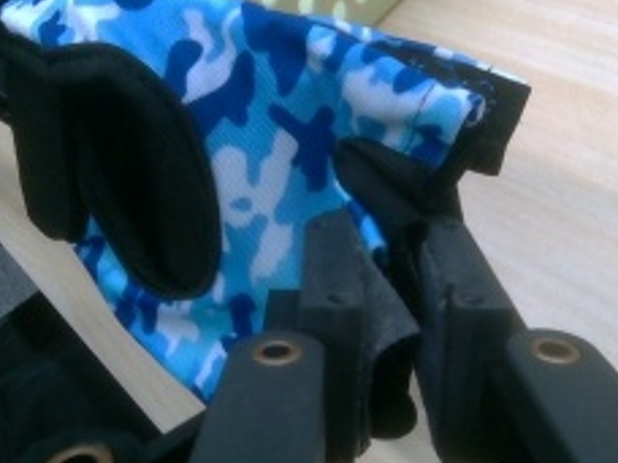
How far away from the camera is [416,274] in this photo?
90 mm

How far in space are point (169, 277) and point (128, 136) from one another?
3.3 cm

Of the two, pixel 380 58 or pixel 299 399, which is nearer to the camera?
pixel 299 399

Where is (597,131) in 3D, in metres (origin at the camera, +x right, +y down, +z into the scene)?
(0.102, -0.036, 0.204)

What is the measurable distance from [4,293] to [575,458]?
123.1cm

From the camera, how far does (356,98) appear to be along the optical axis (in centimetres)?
9.3

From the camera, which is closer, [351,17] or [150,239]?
[150,239]

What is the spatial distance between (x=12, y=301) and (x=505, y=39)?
3.566 feet

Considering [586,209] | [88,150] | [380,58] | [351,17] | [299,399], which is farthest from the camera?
[351,17]

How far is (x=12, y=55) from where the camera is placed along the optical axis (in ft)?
0.38

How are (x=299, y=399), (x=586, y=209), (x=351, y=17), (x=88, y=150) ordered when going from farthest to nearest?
1. (x=351, y=17)
2. (x=586, y=209)
3. (x=88, y=150)
4. (x=299, y=399)

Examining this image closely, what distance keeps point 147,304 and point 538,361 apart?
9.5cm

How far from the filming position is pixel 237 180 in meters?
0.11

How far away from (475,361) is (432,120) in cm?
3.7

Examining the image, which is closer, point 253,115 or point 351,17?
point 253,115

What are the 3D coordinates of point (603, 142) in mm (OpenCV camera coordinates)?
(103, -31, 201)

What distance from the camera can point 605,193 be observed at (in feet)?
0.62

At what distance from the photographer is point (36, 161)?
0.13 m

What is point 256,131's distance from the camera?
9.9 centimetres

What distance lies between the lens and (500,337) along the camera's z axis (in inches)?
2.89

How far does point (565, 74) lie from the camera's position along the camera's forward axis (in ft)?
0.73

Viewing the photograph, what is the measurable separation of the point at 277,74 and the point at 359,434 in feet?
0.18

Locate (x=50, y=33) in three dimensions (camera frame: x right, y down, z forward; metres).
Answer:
(-0.046, -0.036, 0.106)
